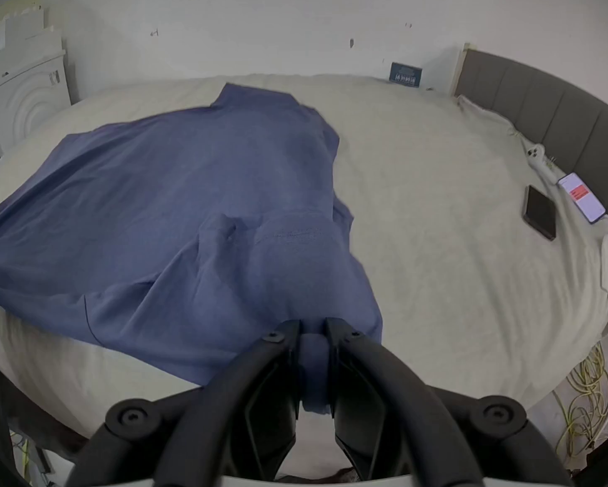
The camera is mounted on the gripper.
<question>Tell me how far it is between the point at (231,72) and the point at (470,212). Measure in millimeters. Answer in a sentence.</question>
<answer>It's about 1134 mm.</answer>
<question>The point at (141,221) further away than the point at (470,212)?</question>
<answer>no</answer>
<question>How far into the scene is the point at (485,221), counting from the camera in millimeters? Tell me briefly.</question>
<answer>Roughly 269 mm.</answer>
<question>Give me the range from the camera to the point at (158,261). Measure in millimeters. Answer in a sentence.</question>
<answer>I'd estimate 189 mm.</answer>
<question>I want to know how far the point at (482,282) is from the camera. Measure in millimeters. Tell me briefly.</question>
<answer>Approximately 204 mm.</answer>
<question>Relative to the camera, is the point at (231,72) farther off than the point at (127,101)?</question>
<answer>yes</answer>
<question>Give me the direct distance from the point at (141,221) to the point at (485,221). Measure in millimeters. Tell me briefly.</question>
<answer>Around 434 mm.</answer>
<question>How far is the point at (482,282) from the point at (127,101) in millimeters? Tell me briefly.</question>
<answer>Approximately 1009 mm.</answer>
